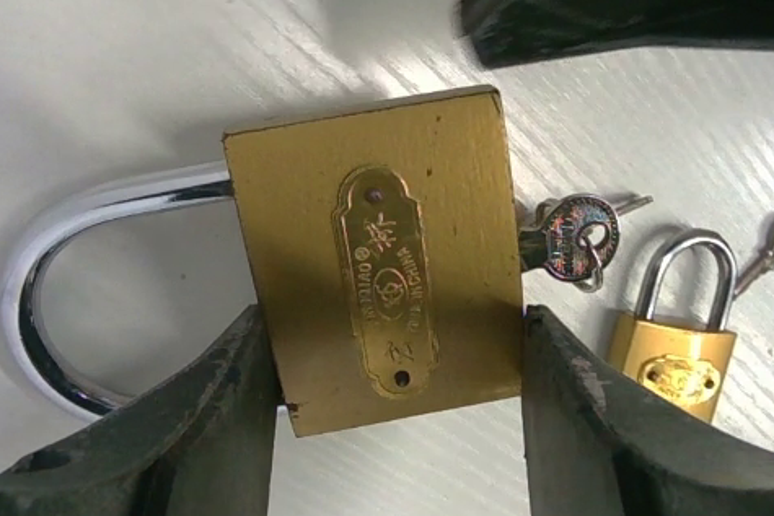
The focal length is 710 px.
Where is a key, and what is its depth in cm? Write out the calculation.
Location: (571, 236)
Endpoints: (539, 206), (615, 251)
Size in pixels = sqrt((615 - 539)^2 + (251 - 206)^2) = 88 px
Physical size: about 1.8 cm
Depth = focal length * physical size / size in pixels = 710 * 1.8 / 88 = 14.5 cm
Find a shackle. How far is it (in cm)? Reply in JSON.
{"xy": [696, 236], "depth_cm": 19.3}
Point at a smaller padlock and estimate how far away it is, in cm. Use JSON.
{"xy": [672, 357], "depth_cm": 19.0}
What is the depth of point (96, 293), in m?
0.142
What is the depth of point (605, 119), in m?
0.179
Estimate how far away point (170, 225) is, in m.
0.145
